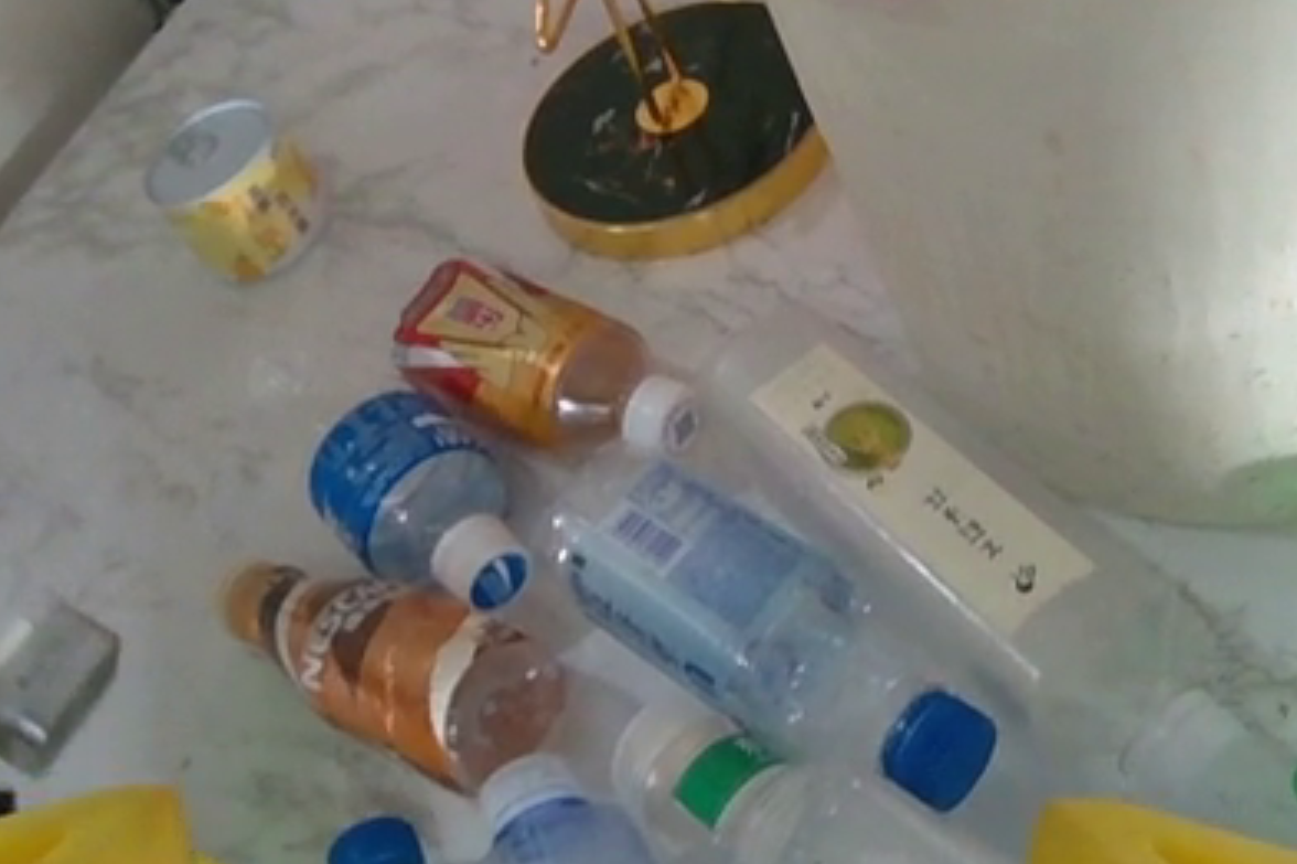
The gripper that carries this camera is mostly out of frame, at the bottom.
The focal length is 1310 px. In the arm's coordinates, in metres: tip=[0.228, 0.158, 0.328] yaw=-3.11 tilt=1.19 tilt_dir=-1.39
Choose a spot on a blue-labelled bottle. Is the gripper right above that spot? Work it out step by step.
Blue-labelled bottle: pixel (703, 580)
Going straight down, the gripper lands: below the image
Error right in the image: about -0.062 m
Error up in the image: about 0.185 m
Image right, in the arm's axes = (cos(yaw), sin(yaw)) = (cos(-3.11), sin(-3.11)) = (-1.000, -0.032)
Image up, in the arm's axes = (-sin(yaw), cos(yaw)) = (0.032, -1.000)
Move = error right * image right + error up * image up = -0.062 * (-1.000, -0.032) + 0.185 * (0.032, -1.000) = (0.068, -0.183) m
Goal = tip + move = (0.228, 0.158) + (0.068, -0.183) = (0.296, -0.025) m
Length of the move = sqrt(0.068^2 + (-0.183)^2) = 0.195 m
Lined up (within 0.02 m)? 0.195 >= 0.02, so no
